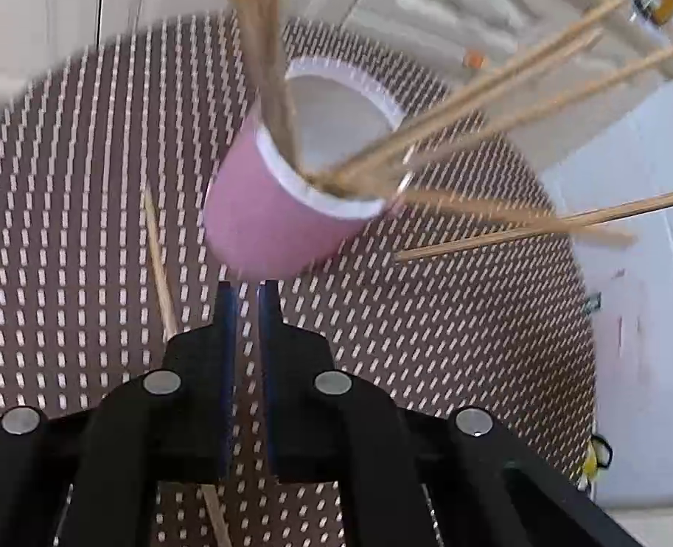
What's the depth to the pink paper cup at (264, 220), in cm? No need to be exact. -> approximately 20 centimeters
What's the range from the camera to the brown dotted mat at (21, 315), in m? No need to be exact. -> approximately 0.20 meters
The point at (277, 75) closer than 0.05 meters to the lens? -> nope
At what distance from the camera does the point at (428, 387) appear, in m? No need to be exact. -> approximately 0.31 meters
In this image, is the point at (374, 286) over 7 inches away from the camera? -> yep
